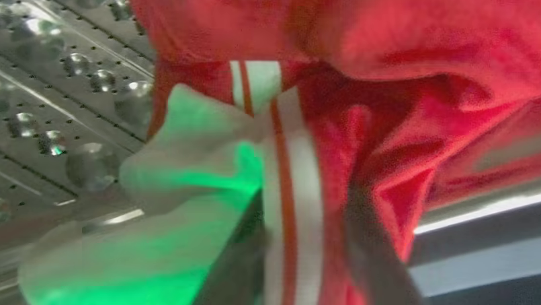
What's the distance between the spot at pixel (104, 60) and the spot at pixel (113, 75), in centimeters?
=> Just about 1.1 cm.
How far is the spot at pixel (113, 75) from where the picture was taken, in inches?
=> Close to 8.5 in.
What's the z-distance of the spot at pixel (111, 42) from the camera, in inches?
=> Approximately 8.6 in.
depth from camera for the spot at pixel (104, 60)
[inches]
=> Around 8.5 in.
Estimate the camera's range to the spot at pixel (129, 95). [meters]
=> 0.214 m, roughly.
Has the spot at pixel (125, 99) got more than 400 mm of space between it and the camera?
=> nope
